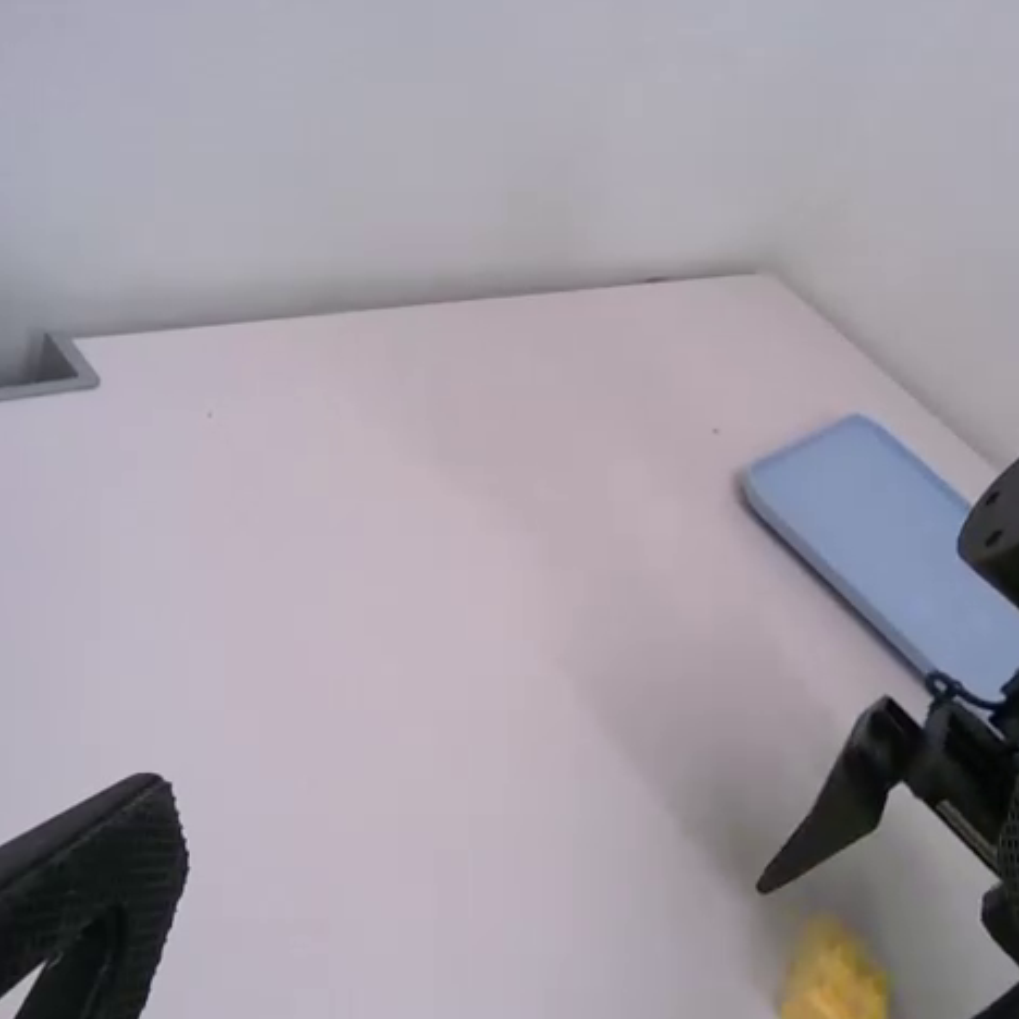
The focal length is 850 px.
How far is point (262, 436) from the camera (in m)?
0.39
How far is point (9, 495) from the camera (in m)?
0.31
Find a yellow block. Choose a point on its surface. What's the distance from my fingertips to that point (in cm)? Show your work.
Where the fingertips would meet: at (595, 817), depth ≈ 9.5 cm
Yellow block: at (835, 976), depth ≈ 31.7 cm
Forward = object depth - fingertip depth = 31.7 - 9.5 = 22.2 cm
Right of the fingertips ≈ 9.1 cm
Down from the fingertips ≈ 14.1 cm
Straight-line distance = √(forward² + right² + down²) = √(22.2² + 9.1² + 14.1²) = 27.8 cm
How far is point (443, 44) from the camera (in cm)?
42.8
